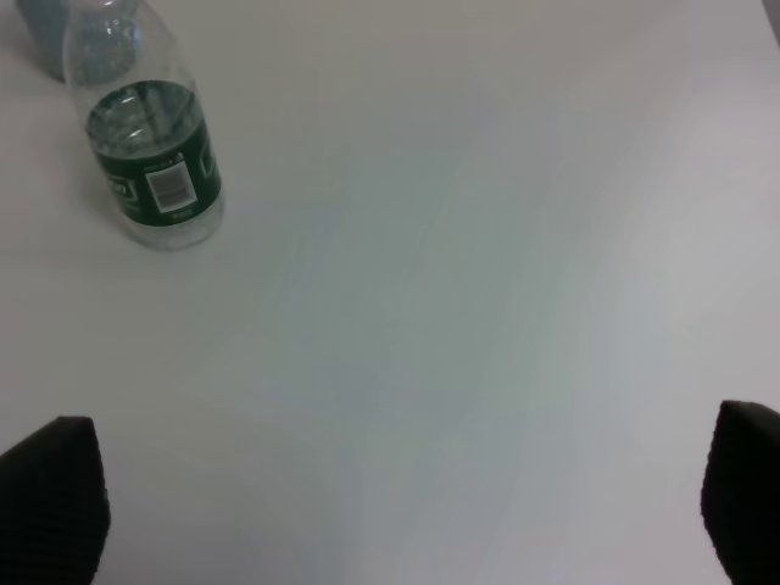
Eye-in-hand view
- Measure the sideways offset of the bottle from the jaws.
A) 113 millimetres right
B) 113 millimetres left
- B) 113 millimetres left
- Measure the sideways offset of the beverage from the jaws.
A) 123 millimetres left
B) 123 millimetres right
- A) 123 millimetres left
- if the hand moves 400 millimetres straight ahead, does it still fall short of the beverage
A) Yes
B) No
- B) No
